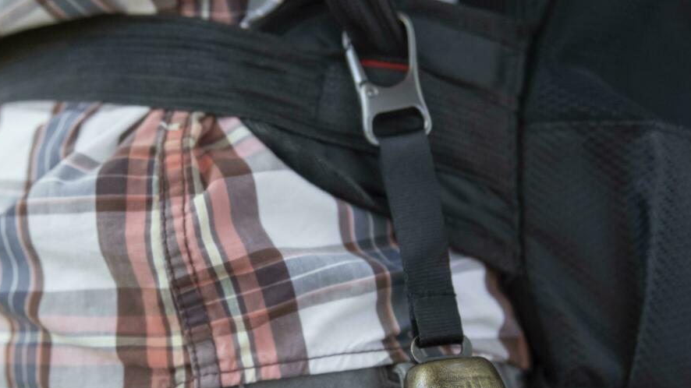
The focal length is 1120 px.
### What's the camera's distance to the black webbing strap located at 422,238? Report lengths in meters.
0.507 meters

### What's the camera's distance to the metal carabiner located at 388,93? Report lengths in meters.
0.524 meters

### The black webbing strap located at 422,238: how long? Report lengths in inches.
3.8 inches

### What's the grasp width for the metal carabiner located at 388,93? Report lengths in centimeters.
2.9 centimeters

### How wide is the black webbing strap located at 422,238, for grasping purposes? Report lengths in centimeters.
2.0 centimeters

